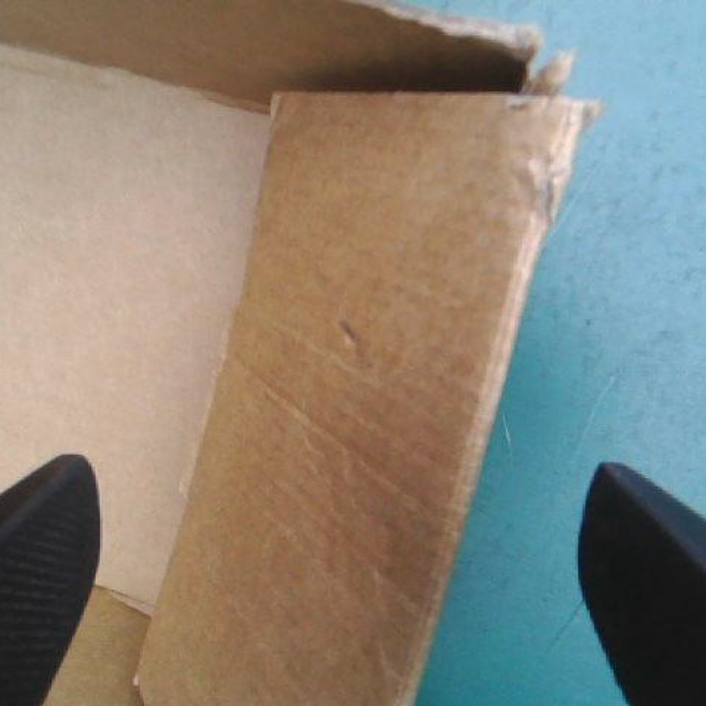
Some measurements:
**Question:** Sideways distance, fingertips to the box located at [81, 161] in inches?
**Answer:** Left: 3.5 inches

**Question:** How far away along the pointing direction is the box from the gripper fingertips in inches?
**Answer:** 5.9 inches

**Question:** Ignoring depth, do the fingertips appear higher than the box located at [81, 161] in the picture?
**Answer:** No

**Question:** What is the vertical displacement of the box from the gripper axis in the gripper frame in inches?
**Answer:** Up: 1.4 inches

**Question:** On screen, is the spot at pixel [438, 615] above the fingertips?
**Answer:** No

